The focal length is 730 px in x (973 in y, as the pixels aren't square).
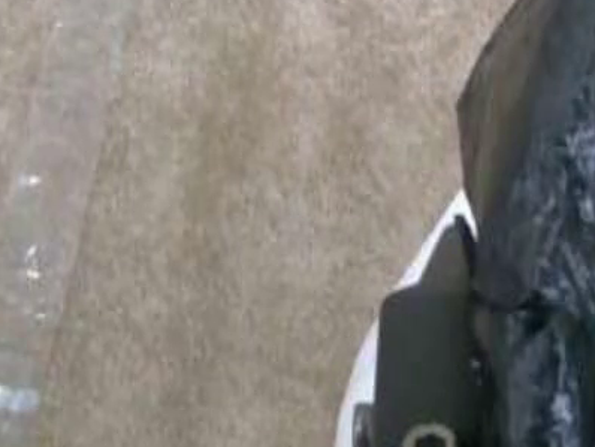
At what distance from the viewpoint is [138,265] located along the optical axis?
489mm

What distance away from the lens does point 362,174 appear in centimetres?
53.1

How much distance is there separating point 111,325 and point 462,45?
31.1cm

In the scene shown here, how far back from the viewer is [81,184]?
50.2 centimetres

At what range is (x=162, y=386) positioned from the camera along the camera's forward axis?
464 mm

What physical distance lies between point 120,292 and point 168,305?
0.030 m

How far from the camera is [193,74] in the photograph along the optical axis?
0.540 meters

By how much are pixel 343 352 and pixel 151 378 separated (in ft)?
0.395

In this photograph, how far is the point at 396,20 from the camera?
22.87 inches

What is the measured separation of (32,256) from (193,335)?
0.342ft

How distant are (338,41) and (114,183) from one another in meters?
0.183

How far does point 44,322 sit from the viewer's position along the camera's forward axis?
1.541 feet

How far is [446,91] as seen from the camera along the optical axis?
0.564m

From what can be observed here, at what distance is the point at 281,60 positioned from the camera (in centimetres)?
55.4

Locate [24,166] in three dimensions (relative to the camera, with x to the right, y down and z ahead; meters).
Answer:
(-0.171, -0.026, 0.502)

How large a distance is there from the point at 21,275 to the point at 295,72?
0.212 metres

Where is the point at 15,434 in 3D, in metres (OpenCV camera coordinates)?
(-0.159, 0.092, 0.446)

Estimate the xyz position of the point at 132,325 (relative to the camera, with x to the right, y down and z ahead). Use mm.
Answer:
(-100, 48, 475)
